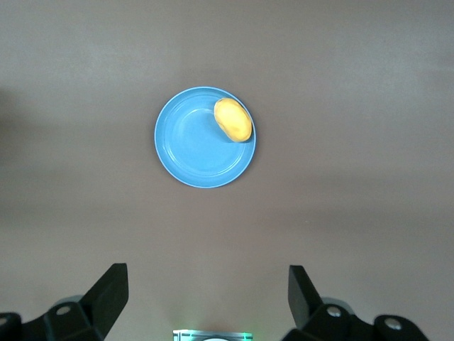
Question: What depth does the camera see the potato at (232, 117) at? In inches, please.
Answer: ~19.5in

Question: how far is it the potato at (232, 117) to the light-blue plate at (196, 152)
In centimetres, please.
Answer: ~11.6cm

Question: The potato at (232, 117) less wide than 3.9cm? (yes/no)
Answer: no

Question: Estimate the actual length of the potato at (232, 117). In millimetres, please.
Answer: ~89mm

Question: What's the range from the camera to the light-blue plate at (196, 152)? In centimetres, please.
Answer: ~56.4cm

